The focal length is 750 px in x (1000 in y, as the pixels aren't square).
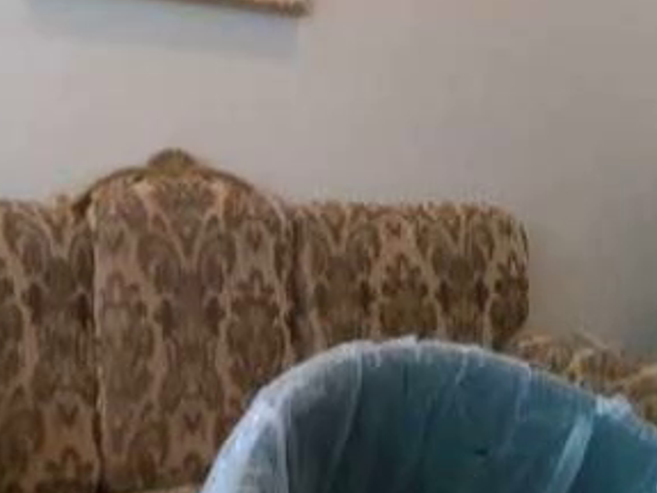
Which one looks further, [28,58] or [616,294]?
[616,294]

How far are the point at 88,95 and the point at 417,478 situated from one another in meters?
1.778

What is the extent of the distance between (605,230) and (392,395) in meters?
2.784

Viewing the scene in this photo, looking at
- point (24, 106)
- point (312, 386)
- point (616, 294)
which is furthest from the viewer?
point (616, 294)

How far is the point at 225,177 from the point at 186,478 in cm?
61.9

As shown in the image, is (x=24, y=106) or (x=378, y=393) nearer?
(x=378, y=393)

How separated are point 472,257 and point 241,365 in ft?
2.444

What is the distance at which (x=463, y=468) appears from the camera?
327mm

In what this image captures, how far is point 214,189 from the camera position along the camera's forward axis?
6.061 ft

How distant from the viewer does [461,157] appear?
101.45 inches

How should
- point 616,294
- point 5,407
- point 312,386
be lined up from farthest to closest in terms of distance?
point 616,294
point 5,407
point 312,386

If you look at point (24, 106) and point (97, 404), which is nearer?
point (97, 404)

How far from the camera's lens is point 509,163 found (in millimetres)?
2687

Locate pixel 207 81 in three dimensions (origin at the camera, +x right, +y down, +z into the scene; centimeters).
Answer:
(-35.2, -34.9, 210.3)

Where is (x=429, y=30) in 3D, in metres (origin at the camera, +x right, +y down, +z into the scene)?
(0.295, -0.505, 2.495)

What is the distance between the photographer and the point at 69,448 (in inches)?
61.19

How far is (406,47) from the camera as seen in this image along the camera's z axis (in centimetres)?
245.0

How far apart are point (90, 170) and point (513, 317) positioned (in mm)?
1236

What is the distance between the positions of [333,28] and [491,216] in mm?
621

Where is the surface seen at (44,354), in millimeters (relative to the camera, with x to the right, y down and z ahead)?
(-631, 175, 1557)

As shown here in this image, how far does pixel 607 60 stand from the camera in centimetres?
291.4

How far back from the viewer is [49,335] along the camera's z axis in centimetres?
157.1

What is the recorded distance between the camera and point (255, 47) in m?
2.182
